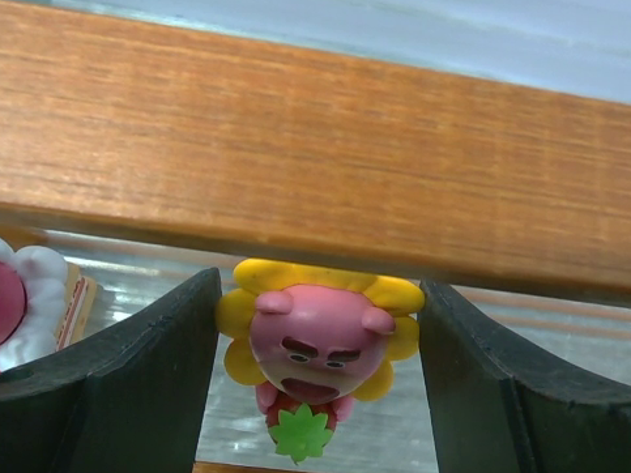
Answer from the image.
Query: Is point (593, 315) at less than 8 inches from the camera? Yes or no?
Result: no
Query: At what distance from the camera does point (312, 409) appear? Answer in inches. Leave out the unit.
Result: 5.1
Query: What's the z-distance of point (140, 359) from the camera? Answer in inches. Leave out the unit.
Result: 3.1
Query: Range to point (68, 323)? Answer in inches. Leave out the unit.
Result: 6.4
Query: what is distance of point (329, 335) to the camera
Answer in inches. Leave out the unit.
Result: 4.2
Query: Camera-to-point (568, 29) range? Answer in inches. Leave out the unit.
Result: 14.6
